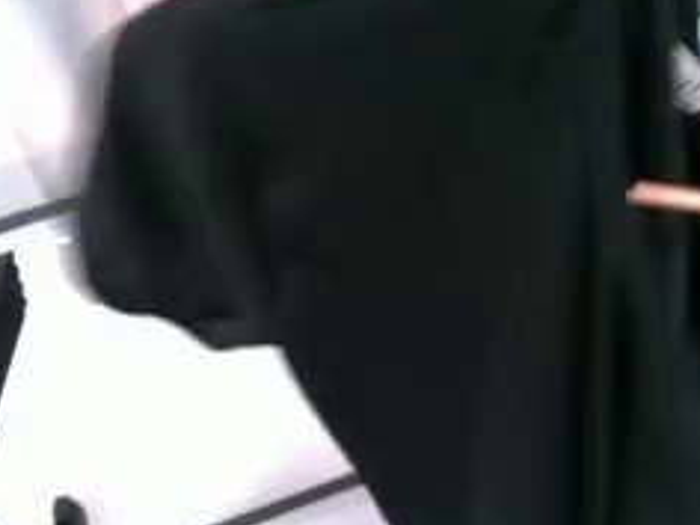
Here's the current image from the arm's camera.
Input: Roughly how far is the spot at (295, 473) from the spot at (143, 398) in the actual scene?
Output: 0.3 meters
Input: Report the depth value at the spot at (143, 384).
Output: 1.5 meters
Input: So how far away from us is the spot at (143, 398) in this picture?
Output: 1.4 meters
Input: How far is the spot at (143, 384) located from the spot at (277, 407)?
Output: 0.2 meters
Input: depth of the spot at (295, 473)
Output: 1.3 meters
